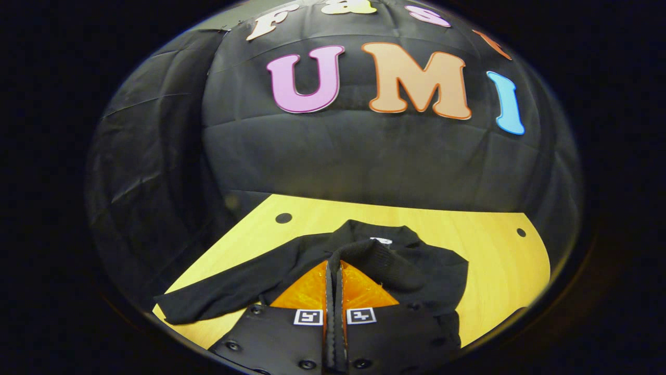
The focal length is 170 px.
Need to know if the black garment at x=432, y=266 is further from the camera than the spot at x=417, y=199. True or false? False
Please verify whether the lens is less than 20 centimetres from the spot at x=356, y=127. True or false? False
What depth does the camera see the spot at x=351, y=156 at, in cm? It's roughly 55.2 centimetres from the lens.
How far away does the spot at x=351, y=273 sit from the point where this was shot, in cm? 12.4 centimetres.
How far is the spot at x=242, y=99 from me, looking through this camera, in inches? Close to 19.3 inches.
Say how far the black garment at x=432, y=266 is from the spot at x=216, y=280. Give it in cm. About 45.7 centimetres.
